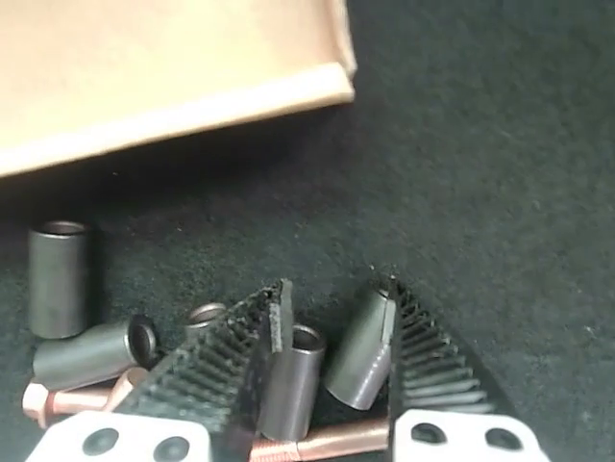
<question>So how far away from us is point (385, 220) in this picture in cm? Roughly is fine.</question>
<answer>13 cm</answer>
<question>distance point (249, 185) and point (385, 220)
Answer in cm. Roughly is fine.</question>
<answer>4 cm</answer>
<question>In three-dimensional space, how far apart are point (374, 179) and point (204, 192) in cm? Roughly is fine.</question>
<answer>5 cm</answer>
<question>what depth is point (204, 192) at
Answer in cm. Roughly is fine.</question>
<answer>13 cm</answer>
